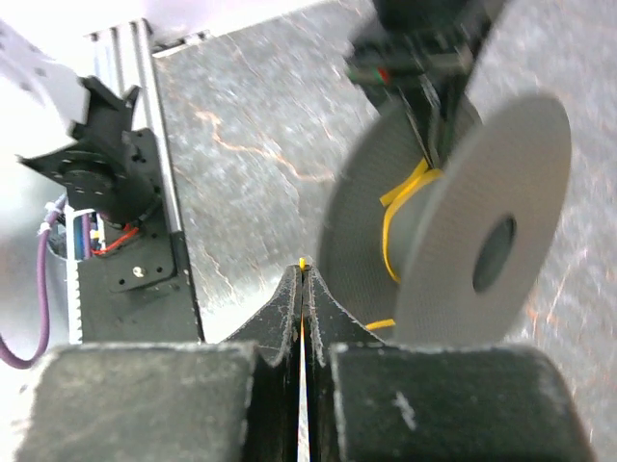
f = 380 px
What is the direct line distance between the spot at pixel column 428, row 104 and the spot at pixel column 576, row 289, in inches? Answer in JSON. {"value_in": 10.0}
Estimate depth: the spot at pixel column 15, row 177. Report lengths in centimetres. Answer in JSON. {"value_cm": 45.9}
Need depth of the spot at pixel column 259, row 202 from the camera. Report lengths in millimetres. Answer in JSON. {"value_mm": 413}
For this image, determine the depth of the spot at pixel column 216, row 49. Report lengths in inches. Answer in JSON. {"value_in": 20.3}
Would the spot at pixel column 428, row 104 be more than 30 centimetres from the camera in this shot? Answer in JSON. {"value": false}
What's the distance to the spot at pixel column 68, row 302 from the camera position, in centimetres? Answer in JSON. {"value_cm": 38.6}
